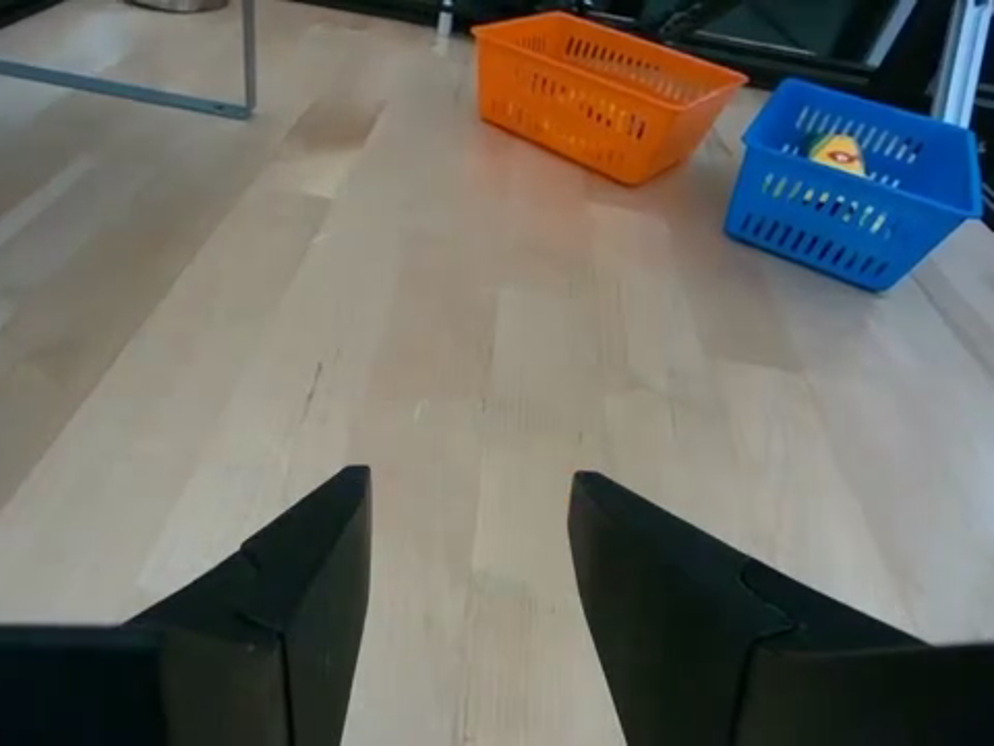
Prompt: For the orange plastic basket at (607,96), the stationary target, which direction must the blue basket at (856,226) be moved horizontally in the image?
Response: left

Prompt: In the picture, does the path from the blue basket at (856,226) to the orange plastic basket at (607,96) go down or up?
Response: up

